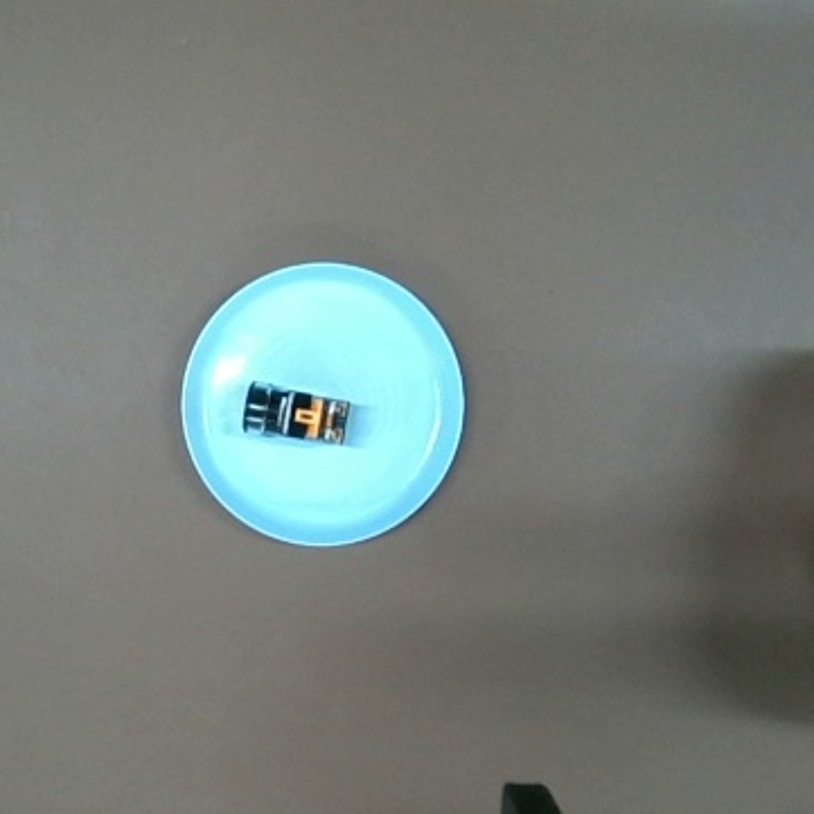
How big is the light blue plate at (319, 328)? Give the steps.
True span ~ 18.5 cm
Opposite edges: (323, 264), (323, 544)
Span in the image = 544 - 264 = 280 px
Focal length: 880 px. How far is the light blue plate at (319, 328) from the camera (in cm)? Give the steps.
Distance = focal length * true span / span in the image = 880 * 18.5 / 280 = 58.1 cm
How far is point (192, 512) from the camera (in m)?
0.603
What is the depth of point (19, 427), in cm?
60.0
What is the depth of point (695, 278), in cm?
58.2
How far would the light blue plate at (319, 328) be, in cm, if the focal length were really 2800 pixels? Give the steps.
Distance = focal length * true span / span in the image = 2800 * 18.5 / 280 = 185.0 cm
